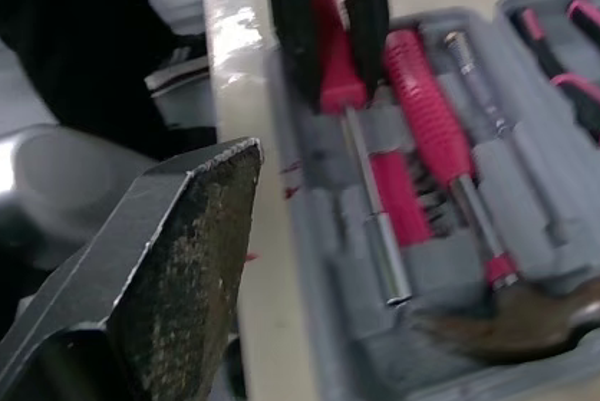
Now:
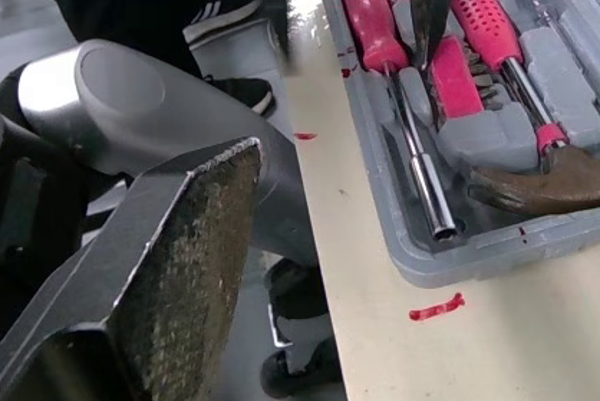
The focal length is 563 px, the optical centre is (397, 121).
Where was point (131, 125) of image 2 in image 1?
[71, 217]
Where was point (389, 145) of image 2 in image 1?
[331, 280]
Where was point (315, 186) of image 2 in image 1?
[251, 319]
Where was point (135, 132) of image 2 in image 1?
[75, 224]
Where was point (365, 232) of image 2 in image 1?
[302, 376]
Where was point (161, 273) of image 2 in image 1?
on the gripper
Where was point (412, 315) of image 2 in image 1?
out of view
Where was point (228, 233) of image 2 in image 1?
on the gripper
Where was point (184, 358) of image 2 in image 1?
on the gripper
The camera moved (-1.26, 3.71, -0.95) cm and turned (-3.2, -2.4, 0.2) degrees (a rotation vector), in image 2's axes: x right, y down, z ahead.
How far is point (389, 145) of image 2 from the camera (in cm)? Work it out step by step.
Same point in image 1: (331, 280)
Lens distortion: small
With the camera's turn undone = (331, 280) rotated by (3.2, 2.4, -0.2) degrees = (356, 246)
Disparity in y = 246 - 145 = 101 px
Pixels from centre = 246 - 121 = 125 px
Depth = (focal length · move down - pixels from centre · move ahead) / disparity = (563 · 3.71 - 125 · (-0.95)) / 101 = (2088.73 - (-118.75)) / 101 = 2207.48 / 101 = 21.9 cm
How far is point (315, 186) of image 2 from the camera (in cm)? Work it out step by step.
Same point in image 1: (251, 319)
Lens distortion: small
With the camera's turn undone = (251, 319) rotated by (3.2, 2.4, -0.2) degrees = (279, 283)
Disparity in y = 283 - 186 = 97 px
Pixels from centre = 283 - 121 = 162 px
Depth = (focal length · move down - pixels from centre · move ahead) / disparity = (563 · 3.71 - 162 · (-0.95)) / 97 = (2088.73 - (-153.9)) / 97 = 2242.63 / 97 = 23.1 cm
